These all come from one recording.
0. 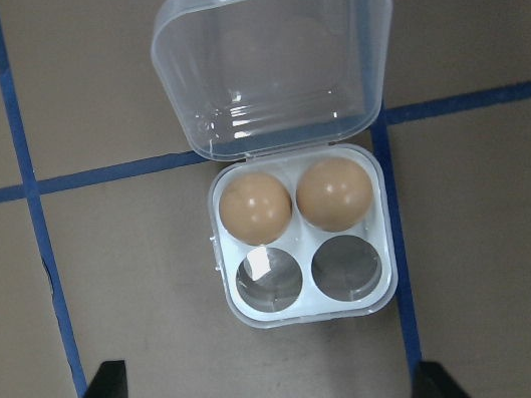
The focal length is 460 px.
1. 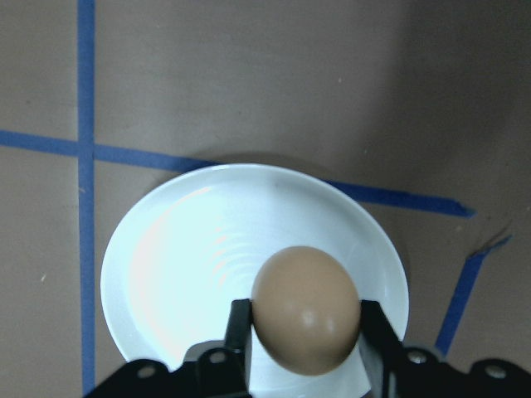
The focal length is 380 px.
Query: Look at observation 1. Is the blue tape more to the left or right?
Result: Right
